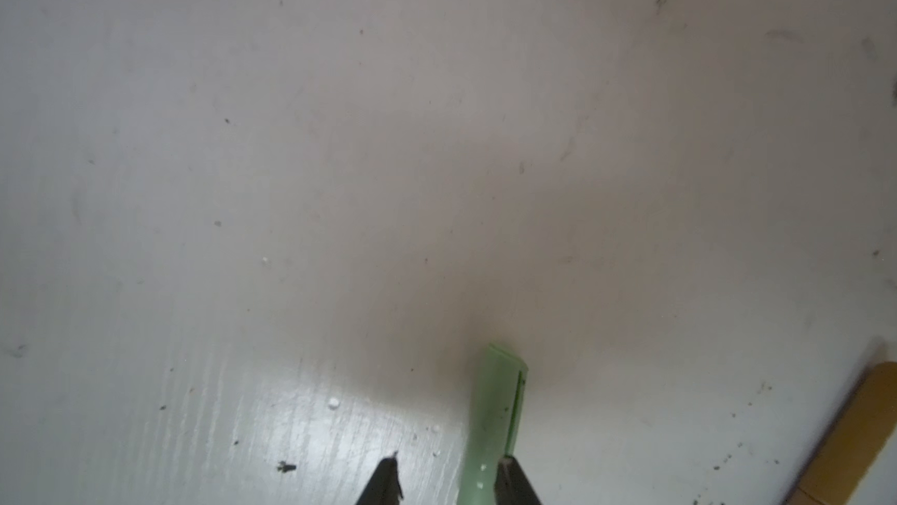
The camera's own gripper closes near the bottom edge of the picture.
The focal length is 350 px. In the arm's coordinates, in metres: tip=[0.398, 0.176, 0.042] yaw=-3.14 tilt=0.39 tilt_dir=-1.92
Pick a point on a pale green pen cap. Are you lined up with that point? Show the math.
Pale green pen cap: pixel (492, 413)
Going straight down, the gripper lands at: (433, 422)
Gap right in the picture ~ 0.021 m
Gap up in the picture ~ 0.004 m
Picture right, in the arm's axes = (cos(yaw), sin(yaw)) = (cos(-3.14), sin(-3.14)) = (-1.000, -0.002)
Picture up, in the arm's axes = (-sin(yaw), cos(yaw)) = (0.002, -1.000)
Move = gap right * picture right + gap up * picture up = 0.021 * (-1.000, -0.002) + 0.004 * (0.002, -1.000) = (-0.021, -0.004) m
Target = tip + move = (0.398, 0.176) + (-0.021, -0.004) = (0.377, 0.172) m
Length of the move = sqrt((-0.021)**2 + (-0.004)**2) = 0.021 m
Lined up (within 0.02 m)? 0.021 >= 0.02, so no
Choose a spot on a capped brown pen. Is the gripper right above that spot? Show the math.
Capped brown pen: pixel (842, 451)
Going straight down, the gripper lands at: (433, 422)
Gap right in the picture ~ 0.163 m
Gap up in the picture ~ -0.015 m
Picture right, in the arm's axes = (cos(yaw), sin(yaw)) = (cos(-3.14), sin(-3.14)) = (-1.000, -0.002)
Picture up, in the arm's axes = (-sin(yaw), cos(yaw)) = (0.002, -1.000)
Move = gap right * picture right + gap up * picture up = 0.163 * (-1.000, -0.002) + (-0.015) * (0.002, -1.000) = (-0.163, 0.015) m
Target = tip + move = (0.398, 0.176) + (-0.163, 0.015) = (0.235, 0.191) m
Length of the move = sqrt((-0.163)**2 + 0.015**2) = 0.164 m
Lined up (within 0.02 m)? 0.164 >= 0.02, so no
